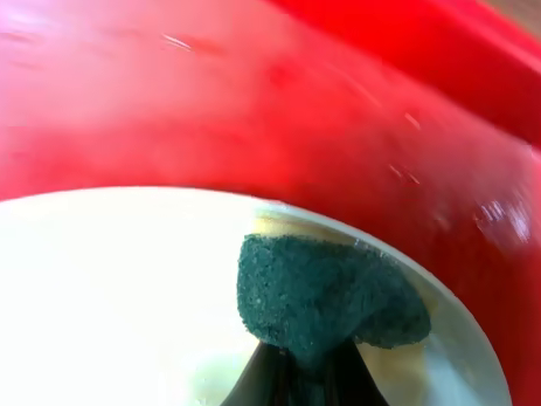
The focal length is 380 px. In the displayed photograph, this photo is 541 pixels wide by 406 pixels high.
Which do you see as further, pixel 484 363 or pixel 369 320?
pixel 484 363

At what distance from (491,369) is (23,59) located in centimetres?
14.9

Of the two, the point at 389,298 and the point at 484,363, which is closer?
the point at 389,298

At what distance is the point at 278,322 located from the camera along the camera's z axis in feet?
0.28

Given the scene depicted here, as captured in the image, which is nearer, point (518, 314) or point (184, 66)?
point (184, 66)

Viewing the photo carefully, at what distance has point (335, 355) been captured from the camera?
0.246 feet

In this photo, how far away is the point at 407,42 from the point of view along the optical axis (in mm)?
83

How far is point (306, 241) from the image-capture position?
9.0 cm

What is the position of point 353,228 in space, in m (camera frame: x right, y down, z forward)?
(0.021, 0.007, 0.095)

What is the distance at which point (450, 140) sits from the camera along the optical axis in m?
0.09

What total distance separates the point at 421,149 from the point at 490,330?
0.06m

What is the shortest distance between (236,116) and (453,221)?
0.208ft

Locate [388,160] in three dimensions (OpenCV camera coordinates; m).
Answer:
(0.029, -0.010, 0.092)

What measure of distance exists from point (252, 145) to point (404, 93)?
38mm

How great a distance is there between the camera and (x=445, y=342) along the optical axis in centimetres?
10.8

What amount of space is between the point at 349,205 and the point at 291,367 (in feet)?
0.13

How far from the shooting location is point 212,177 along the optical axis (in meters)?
0.09

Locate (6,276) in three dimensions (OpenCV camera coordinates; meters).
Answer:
(-0.060, 0.017, 0.092)

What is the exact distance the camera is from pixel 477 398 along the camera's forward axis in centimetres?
11.7

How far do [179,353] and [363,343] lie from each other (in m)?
0.05

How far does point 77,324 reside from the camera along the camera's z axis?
0.10m
